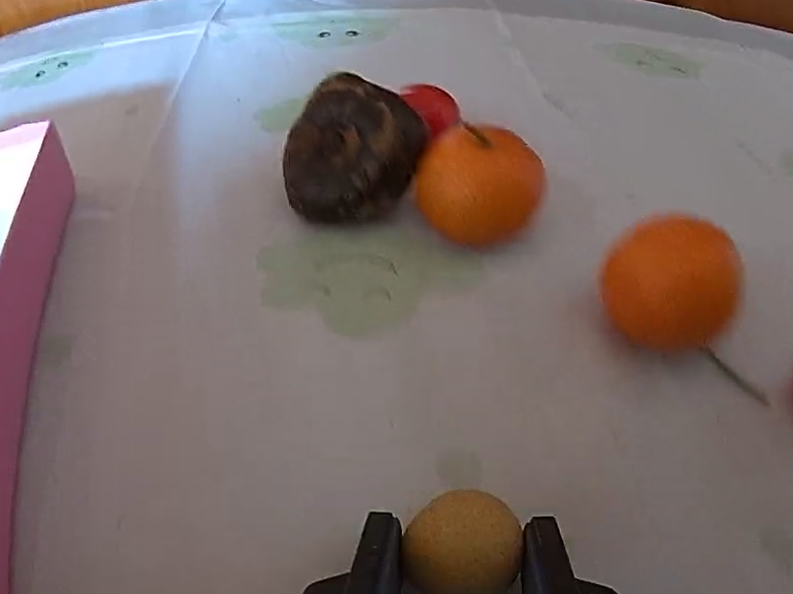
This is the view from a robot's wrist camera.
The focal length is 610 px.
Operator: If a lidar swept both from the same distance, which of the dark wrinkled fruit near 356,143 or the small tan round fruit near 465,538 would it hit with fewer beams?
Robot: the small tan round fruit
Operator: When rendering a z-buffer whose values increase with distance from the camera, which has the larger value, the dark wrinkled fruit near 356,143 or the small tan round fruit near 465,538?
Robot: the dark wrinkled fruit
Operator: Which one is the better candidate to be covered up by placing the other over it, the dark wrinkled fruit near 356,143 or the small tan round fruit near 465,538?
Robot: the small tan round fruit
